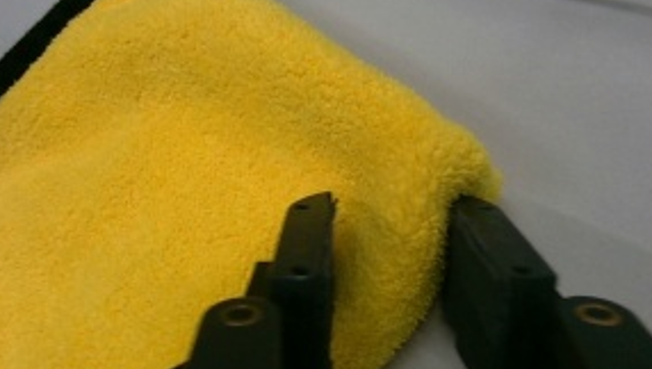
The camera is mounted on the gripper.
point (x=71, y=187) z distance from camera:
14 cm.
point (x=571, y=1) z distance from camera:
14 cm.
point (x=315, y=310) z distance from camera:
7 cm.
